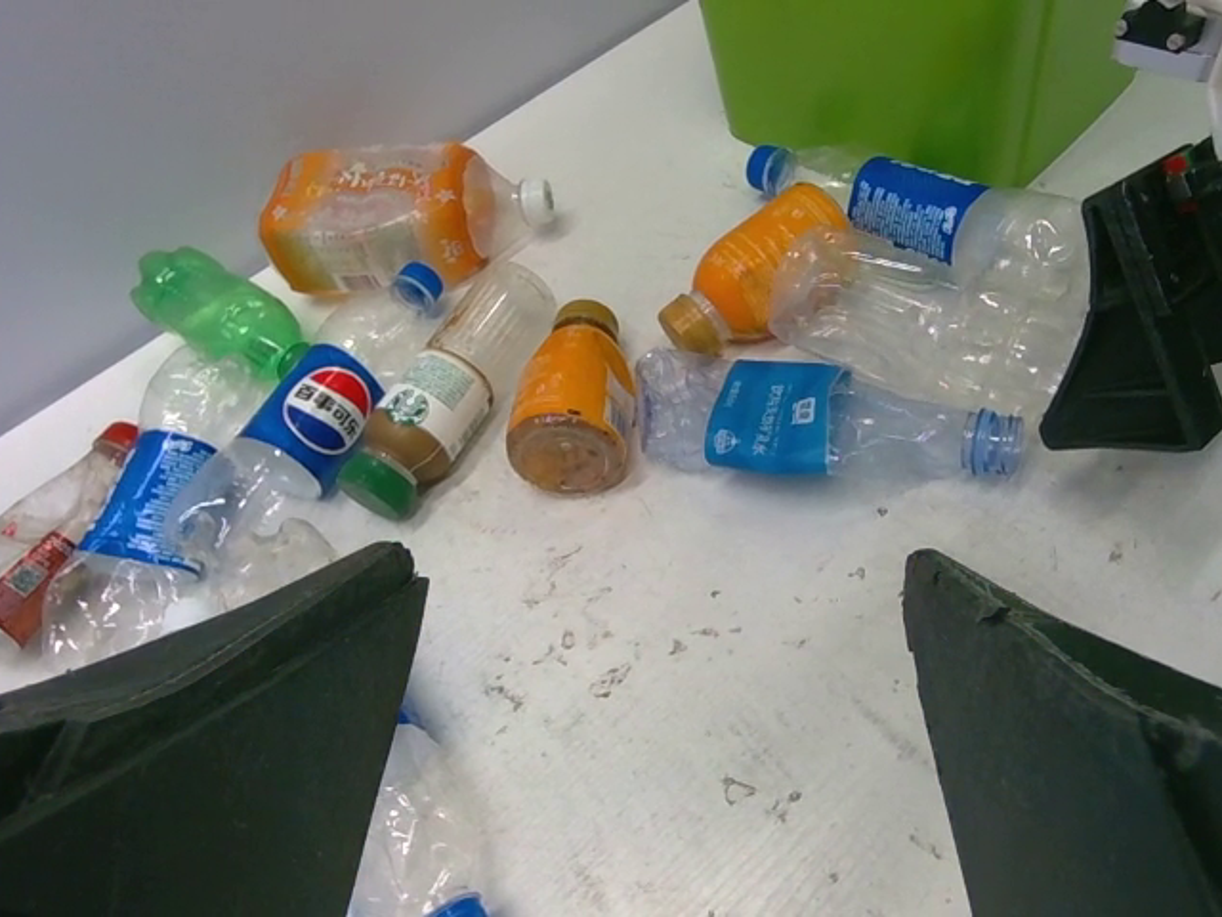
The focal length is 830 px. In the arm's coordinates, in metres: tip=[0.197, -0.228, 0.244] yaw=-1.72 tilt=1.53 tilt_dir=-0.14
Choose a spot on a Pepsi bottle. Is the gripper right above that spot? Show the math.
Pepsi bottle: at (298, 440)
Going straight down, the gripper lands at: (778, 856)
Offset right in the image ≈ -0.252 m
Offset up in the image ≈ 0.211 m
Image right, in the arm's axes = (cos(yaw), sin(yaw)) = (cos(-1.72), sin(-1.72)) = (-0.149, -0.989)
Image up, in the arm's axes = (-sin(yaw), cos(yaw)) = (0.989, -0.149)
Move = offset right × image right + offset up × image up = -0.252 × (-0.149, -0.989) + 0.211 × (0.989, -0.149) = (0.246, 0.218) m
Goal = tip + move = (0.197, -0.228) + (0.246, 0.218) = (0.443, -0.010) m
Distance to move = √(0.246² + 0.218²) = 0.329 m
Lined up (within 0.02 m)? 0.329 ≥ 0.02, so no
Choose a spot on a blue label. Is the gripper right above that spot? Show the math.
Blue label: at (911, 201)
Going straight down, the gripper lands at: (778, 856)
Offset right in the image ≈ 0.098 m
Offset up in the image ≈ 0.328 m
Image right, in the arm's axes = (cos(yaw), sin(yaw)) = (cos(-1.72), sin(-1.72)) = (-0.149, -0.989)
Image up, in the arm's axes = (-sin(yaw), cos(yaw)) = (0.989, -0.149)
Move = offset right × image right + offset up × image up = 0.098 × (-0.149, -0.989) + 0.328 × (0.989, -0.149) = (0.310, -0.146) m
Goal = tip + move = (0.197, -0.228) + (0.310, -0.146) = (0.507, -0.374) m
Distance to move = √(0.310² + (-0.146)²) = 0.343 m
Lined up (within 0.02 m)? 0.343 ≥ 0.02, so no
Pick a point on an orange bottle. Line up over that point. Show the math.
Orange bottle: at (715, 316)
Going straight down, the gripper lands at: (778, 856)
Offset right in the image ≈ -0.019 m
Offset up in the image ≈ 0.279 m
Image right, in the arm's axes = (cos(yaw), sin(yaw)) = (cos(-1.72), sin(-1.72)) = (-0.149, -0.989)
Image up, in the arm's axes = (-sin(yaw), cos(yaw)) = (0.989, -0.149)
Move = offset right × image right + offset up × image up = -0.019 × (-0.149, -0.989) + 0.279 × (0.989, -0.149) = (0.279, -0.023) m
Goal = tip + move = (0.197, -0.228) + (0.279, -0.023) = (0.476, -0.251) m
Distance to move = √(0.279² + (-0.023)²) = 0.280 m
Already lined up (within 0.02 m)? 0.280 ≥ 0.02, so no
